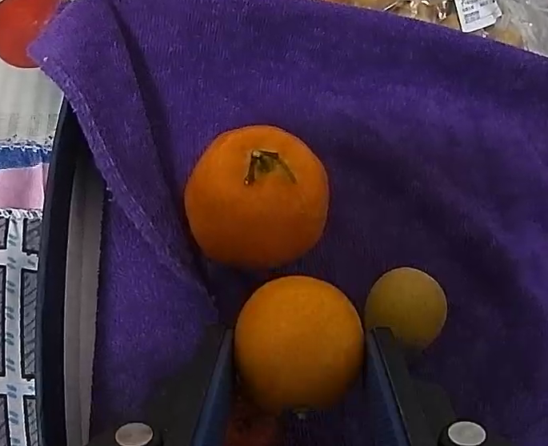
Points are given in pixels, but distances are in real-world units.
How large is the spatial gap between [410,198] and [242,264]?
0.248 ft

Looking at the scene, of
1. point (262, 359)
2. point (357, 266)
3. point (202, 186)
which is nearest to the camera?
point (262, 359)

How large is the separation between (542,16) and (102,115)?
0.227 metres

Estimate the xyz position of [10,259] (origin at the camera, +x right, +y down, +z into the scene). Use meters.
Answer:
(-0.082, 0.011, 0.137)

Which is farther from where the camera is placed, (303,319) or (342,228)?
(342,228)

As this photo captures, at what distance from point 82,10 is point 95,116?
0.043 metres

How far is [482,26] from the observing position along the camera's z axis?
0.226 m

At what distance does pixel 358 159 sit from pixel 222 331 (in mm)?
98

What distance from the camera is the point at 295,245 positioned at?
0.140 meters

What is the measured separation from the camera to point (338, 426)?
140mm

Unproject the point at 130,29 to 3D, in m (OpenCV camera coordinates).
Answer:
(-0.052, -0.068, 0.161)

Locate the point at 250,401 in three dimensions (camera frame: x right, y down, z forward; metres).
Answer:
(-0.006, 0.044, 0.116)

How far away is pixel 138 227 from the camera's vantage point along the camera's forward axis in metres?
0.137

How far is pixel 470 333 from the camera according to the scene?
0.166 m

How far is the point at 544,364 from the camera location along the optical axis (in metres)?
0.168

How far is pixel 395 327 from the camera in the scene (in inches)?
5.64

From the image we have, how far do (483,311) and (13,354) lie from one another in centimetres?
16.1

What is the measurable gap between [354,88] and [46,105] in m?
0.122

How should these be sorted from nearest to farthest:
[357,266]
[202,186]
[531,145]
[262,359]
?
1. [262,359]
2. [202,186]
3. [357,266]
4. [531,145]

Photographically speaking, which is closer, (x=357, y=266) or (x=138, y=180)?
(x=138, y=180)

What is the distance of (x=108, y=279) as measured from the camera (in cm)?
13.8

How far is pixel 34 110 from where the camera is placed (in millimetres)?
165
